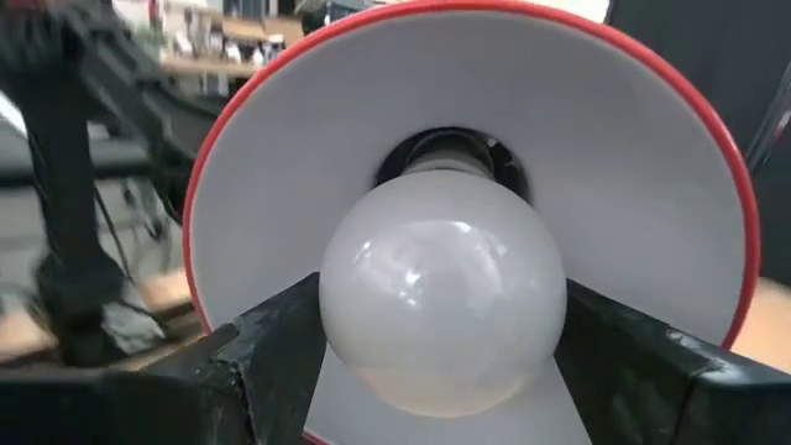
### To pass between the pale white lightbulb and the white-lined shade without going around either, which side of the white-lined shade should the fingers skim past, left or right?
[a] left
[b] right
[a]

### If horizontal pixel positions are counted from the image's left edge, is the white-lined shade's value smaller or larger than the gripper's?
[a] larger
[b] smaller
[a]

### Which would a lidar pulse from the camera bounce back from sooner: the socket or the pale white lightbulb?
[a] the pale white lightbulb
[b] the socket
[a]

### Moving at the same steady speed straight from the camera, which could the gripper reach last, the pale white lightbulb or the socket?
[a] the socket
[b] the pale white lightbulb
[a]

